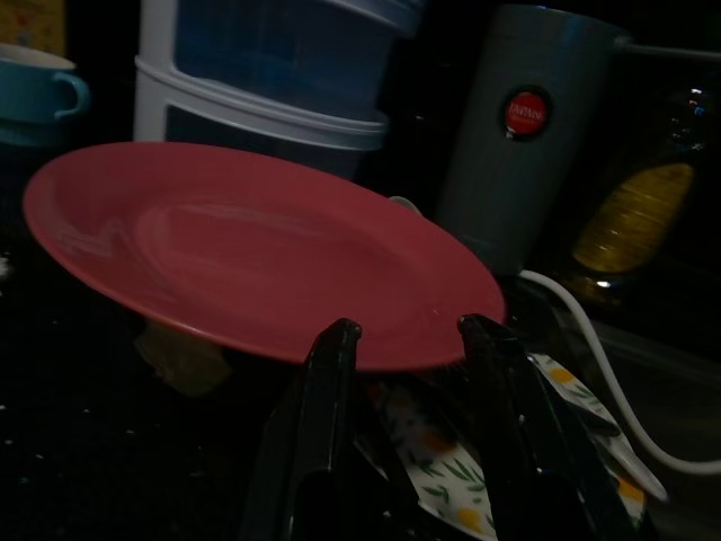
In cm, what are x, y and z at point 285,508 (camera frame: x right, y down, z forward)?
(-1.1, 3.2, 6.1)

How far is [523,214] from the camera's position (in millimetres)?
433

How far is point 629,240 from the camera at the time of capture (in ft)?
1.599

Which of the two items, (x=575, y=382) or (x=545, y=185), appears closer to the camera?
(x=575, y=382)

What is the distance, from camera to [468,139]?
0.426m

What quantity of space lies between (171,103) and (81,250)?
0.213 m

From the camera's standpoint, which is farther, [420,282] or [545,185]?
[545,185]

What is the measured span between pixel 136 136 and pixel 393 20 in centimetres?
22.3

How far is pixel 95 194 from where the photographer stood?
0.674 ft

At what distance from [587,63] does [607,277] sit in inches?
9.29

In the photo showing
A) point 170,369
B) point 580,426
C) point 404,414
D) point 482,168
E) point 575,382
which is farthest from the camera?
point 482,168

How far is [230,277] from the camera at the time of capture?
20.0 centimetres

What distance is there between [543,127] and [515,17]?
0.306 ft

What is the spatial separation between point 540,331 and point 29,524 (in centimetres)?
35.6

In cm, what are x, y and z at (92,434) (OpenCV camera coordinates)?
(-10.8, 6.6, 18.1)

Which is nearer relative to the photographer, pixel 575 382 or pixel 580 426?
pixel 580 426

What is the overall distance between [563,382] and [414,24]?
30.0cm

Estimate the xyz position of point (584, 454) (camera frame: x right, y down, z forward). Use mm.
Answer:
(33, 28, 69)

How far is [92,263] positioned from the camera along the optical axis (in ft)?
0.479

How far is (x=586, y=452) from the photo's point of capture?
70mm

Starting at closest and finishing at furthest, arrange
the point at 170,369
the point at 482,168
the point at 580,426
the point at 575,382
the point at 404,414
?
the point at 580,426
the point at 170,369
the point at 404,414
the point at 575,382
the point at 482,168

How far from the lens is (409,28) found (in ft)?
1.208

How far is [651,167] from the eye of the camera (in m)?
0.455
